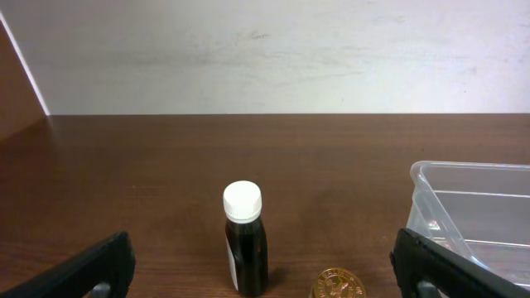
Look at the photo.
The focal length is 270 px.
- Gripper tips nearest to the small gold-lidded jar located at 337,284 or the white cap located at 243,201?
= white cap
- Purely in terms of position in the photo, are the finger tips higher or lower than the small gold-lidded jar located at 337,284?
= higher
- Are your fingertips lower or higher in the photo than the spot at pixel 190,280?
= higher
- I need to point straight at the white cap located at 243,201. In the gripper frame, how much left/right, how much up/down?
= left by 16 mm, down by 52 mm
